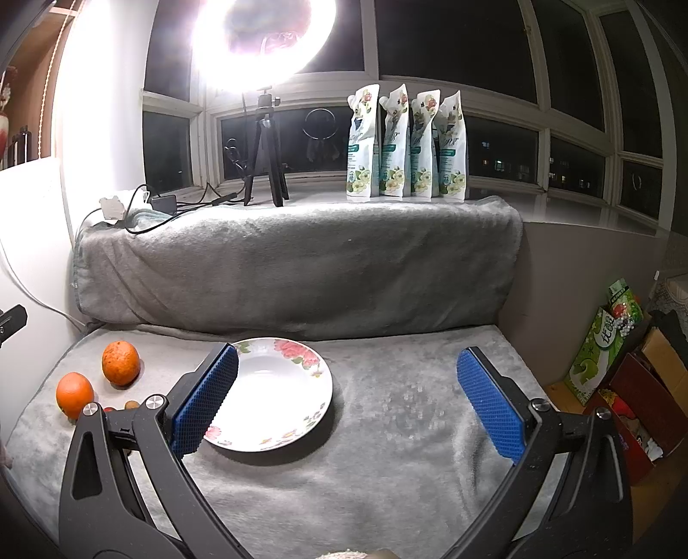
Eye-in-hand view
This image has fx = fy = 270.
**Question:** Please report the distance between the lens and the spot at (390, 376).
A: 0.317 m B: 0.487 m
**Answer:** A

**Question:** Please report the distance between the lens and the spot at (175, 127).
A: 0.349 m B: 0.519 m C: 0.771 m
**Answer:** C

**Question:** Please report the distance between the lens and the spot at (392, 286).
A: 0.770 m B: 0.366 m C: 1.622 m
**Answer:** B

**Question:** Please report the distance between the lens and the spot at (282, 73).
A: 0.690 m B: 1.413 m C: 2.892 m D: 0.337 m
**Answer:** D

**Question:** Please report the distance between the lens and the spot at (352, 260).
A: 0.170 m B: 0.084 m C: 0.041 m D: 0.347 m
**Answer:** D

